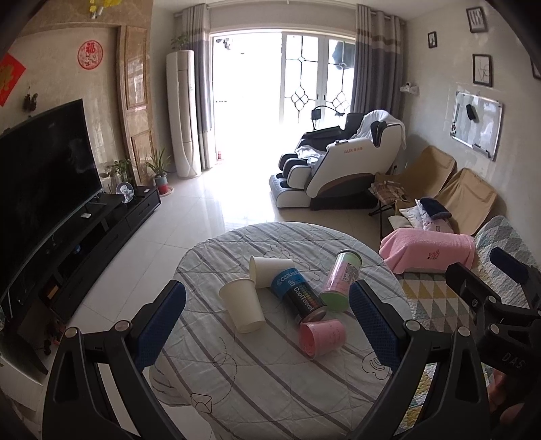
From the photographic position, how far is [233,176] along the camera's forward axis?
2679mm

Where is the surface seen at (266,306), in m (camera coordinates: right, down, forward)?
(0.001, 0.170, 0.402)

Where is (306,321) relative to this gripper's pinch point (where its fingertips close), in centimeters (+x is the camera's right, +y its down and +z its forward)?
(7.1, 13.8, 20.2)

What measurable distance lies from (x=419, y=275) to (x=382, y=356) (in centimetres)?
111.1

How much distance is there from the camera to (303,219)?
190.5cm

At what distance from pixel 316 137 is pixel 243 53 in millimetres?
1896

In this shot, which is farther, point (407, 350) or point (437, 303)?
point (437, 303)

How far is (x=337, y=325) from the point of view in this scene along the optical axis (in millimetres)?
310

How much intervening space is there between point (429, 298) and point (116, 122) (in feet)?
9.142

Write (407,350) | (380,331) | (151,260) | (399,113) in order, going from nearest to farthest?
1. (407,350)
2. (380,331)
3. (151,260)
4. (399,113)

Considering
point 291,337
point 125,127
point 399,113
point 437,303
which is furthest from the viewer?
point 399,113

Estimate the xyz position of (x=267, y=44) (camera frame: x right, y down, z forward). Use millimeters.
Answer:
(26, -2611, 2230)

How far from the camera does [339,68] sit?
210.9 centimetres

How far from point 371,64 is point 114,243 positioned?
3305mm

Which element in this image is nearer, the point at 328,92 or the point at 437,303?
the point at 437,303

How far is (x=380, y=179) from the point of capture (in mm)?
1787

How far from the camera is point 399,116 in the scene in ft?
6.785

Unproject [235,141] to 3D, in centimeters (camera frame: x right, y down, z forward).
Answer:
(-49.7, -132.3, 321.4)

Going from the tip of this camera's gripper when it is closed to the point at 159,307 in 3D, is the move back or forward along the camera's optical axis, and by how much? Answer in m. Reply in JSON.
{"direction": "back", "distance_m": 0.049}

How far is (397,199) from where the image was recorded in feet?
4.863

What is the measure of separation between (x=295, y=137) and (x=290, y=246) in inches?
101.84

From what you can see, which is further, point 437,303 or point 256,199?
point 256,199

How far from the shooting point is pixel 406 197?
5.133 ft

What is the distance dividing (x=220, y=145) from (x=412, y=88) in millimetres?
2902

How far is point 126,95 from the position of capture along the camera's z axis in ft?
4.704

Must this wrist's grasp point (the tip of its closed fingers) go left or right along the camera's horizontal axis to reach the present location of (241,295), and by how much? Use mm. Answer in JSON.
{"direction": "left", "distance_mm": 43}

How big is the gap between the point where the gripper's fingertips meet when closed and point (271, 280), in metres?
0.289
